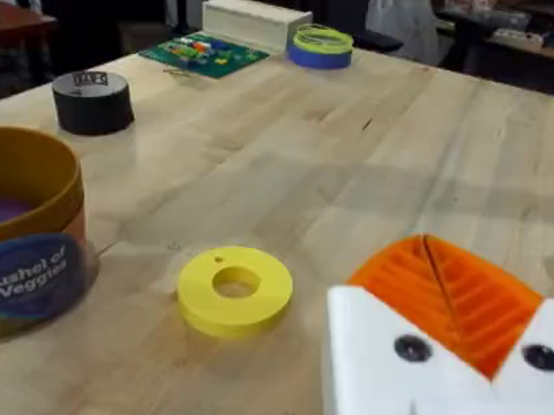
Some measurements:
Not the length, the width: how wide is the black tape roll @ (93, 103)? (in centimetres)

Width-wise, the black tape roll @ (93, 103) comes in at 8.5 cm.

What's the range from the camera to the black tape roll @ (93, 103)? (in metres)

The estimated depth of the black tape roll @ (93, 103) from the camera is 0.569 m.

